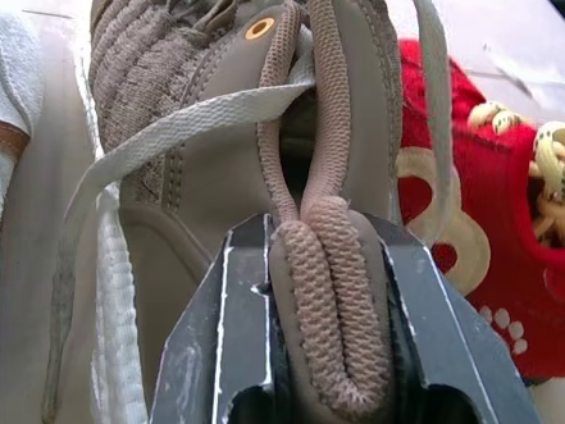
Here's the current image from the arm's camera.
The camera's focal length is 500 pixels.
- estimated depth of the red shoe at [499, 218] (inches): 6.1
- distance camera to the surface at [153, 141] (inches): 4.1
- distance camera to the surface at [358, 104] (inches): 3.9
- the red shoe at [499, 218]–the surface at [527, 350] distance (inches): 1.8
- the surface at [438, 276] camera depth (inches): 2.8
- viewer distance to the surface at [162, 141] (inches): 4.0
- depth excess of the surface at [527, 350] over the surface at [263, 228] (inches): 3.1
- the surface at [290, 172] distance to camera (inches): 4.0
